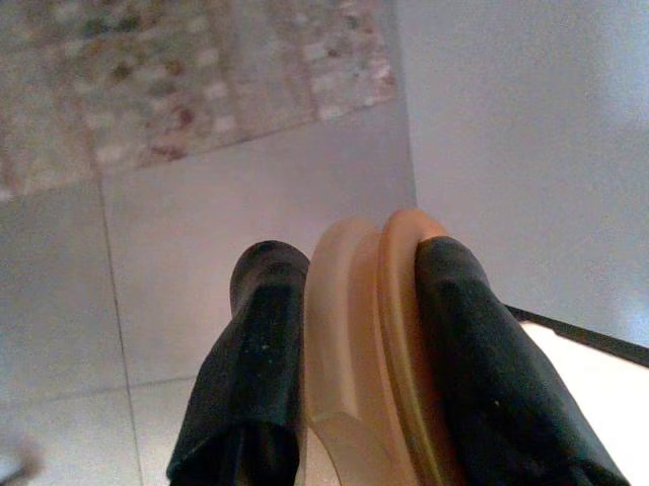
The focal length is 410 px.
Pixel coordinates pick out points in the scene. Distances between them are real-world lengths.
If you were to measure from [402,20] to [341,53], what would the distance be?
108 millimetres

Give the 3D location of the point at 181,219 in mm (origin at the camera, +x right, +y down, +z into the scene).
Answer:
(-233, -36, 654)

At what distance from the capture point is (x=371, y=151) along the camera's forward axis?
0.663 m

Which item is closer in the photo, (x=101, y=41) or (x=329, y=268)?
(x=329, y=268)

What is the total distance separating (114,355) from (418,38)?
0.701 metres

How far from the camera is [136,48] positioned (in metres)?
0.616

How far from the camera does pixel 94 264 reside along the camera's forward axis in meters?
0.652

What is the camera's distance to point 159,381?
67.8cm

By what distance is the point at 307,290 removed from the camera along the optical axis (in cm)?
7.6

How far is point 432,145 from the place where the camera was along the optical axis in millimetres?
663

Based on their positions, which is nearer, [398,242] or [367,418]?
[367,418]

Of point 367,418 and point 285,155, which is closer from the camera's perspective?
point 367,418

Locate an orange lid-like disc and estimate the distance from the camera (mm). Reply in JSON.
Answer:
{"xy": [371, 355], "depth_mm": 66}

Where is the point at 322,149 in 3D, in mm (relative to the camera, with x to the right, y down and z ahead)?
(-8, -146, 655)

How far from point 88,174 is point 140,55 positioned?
0.198m

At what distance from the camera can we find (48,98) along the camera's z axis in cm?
61.5

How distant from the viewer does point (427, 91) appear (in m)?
0.651

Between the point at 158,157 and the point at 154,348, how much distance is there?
0.308 metres
